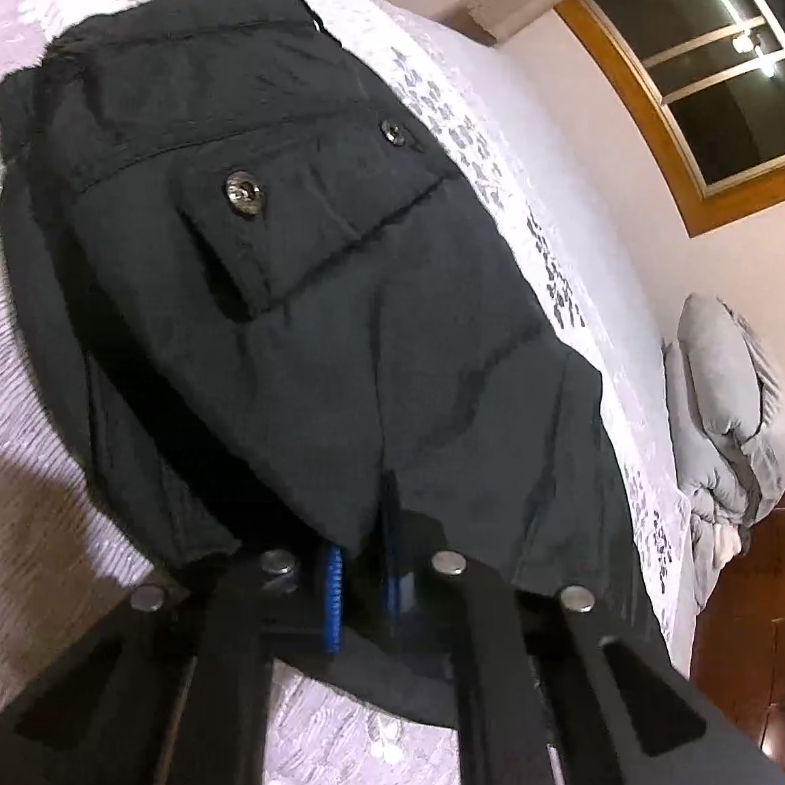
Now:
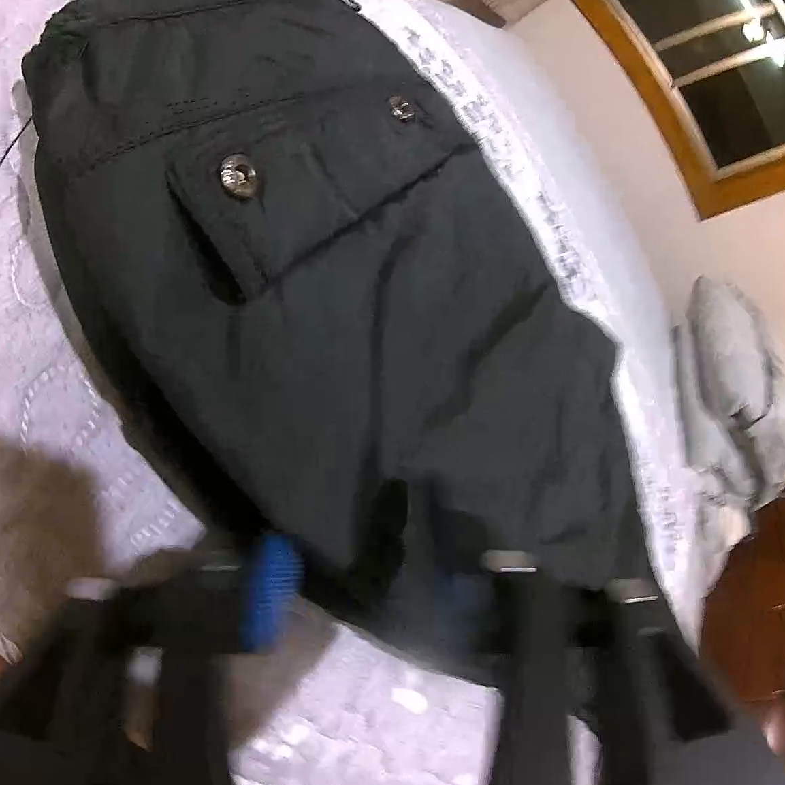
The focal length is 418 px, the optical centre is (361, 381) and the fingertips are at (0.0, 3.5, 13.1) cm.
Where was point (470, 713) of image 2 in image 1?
[449, 759]
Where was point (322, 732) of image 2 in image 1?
[295, 784]
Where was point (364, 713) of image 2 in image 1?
[338, 766]
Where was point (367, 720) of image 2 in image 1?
[342, 773]
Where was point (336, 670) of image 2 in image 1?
[307, 728]
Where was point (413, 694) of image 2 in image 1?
[388, 747]
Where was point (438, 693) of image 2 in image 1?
[415, 743]
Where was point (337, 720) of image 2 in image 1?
[310, 774]
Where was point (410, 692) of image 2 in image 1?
[385, 744]
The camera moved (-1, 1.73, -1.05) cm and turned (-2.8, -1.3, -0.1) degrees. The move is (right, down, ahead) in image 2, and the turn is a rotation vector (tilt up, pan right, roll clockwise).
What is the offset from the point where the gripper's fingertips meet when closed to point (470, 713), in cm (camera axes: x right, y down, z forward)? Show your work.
Match in image 1: (449, 759)
Lens distortion: too large to triangulate
Depth ≈ 19.4 cm
Right of the camera ≈ 6.9 cm
Down from the camera ≈ 20.9 cm
Offset = (right, down, depth) - fingertips = (6.9, 20.9, 19.4) - (0.0, 3.5, 13.1) = (6.9, 17.4, 6.3) cm
Between the fingers? no
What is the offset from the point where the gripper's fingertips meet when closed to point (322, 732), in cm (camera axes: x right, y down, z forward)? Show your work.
Match in image 1: (295, 784)
Lens distortion: too large to triangulate
Depth ≈ 14.6 cm
Right of the camera ≈ -1.9 cm
Down from the camera ≈ 16.7 cm
Offset = (right, down, depth) - fingertips = (-1.9, 16.7, 14.6) - (0.0, 3.5, 13.1) = (-1.9, 13.2, 1.5) cm
Between the fingers? no
